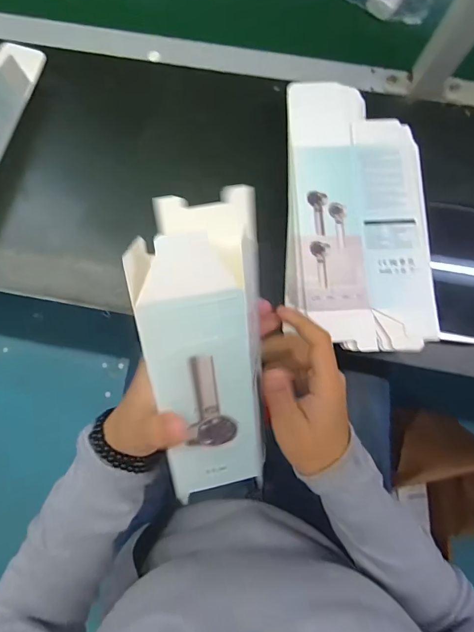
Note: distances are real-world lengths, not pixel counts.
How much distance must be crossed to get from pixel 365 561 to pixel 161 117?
0.477m

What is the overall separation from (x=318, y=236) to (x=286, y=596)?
0.277 meters

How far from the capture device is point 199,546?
0.415 metres

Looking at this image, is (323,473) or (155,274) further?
(323,473)

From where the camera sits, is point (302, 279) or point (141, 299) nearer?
point (141, 299)

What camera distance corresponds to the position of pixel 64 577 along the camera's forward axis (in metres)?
0.320

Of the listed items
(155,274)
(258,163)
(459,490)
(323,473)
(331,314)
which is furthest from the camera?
(459,490)

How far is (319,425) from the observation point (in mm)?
294

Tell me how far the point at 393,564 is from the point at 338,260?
0.814 ft

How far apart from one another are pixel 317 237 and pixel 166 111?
239 millimetres

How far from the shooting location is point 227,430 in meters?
0.263

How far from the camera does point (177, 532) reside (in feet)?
1.413

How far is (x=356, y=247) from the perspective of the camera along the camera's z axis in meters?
0.364

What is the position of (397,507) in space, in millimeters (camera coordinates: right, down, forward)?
(128, 149, 346)

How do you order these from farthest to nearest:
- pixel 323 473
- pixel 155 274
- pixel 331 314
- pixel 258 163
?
pixel 258 163
pixel 331 314
pixel 323 473
pixel 155 274

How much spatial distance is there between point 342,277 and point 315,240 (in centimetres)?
4.2

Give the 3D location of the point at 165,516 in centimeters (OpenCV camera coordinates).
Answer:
(-8.1, 21.2, 45.1)

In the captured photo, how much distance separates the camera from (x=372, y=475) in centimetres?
32.8

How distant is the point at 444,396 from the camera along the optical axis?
121.7 cm

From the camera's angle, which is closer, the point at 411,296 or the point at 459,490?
the point at 411,296

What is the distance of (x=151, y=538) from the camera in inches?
16.86

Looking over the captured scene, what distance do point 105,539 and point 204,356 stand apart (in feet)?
0.719

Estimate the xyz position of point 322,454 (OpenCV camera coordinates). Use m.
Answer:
(0.061, 0.097, 0.306)
